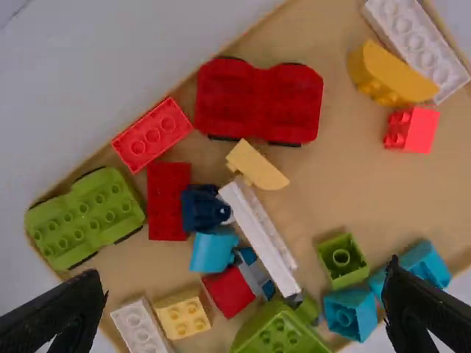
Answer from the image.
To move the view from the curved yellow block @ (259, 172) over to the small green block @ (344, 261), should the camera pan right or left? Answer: Right.
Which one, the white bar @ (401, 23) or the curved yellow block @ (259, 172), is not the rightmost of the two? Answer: The curved yellow block.
